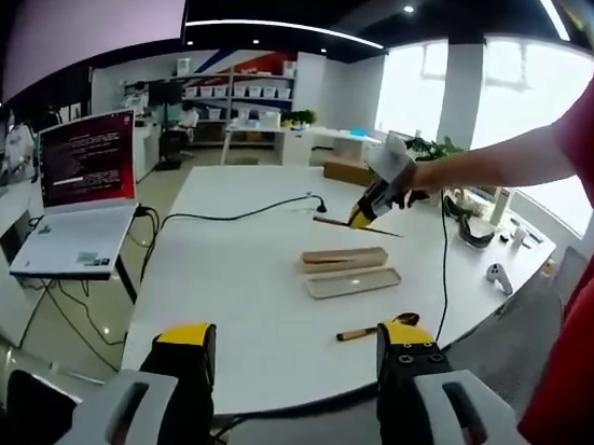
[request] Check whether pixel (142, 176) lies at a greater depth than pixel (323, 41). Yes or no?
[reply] No.
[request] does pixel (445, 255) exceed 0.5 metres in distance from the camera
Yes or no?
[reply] Yes.
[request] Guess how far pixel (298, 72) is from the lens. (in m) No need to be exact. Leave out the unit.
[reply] 4.8
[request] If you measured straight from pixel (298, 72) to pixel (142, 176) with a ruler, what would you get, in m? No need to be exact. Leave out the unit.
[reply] 4.3
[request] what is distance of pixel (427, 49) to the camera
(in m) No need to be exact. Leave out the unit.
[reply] 2.6
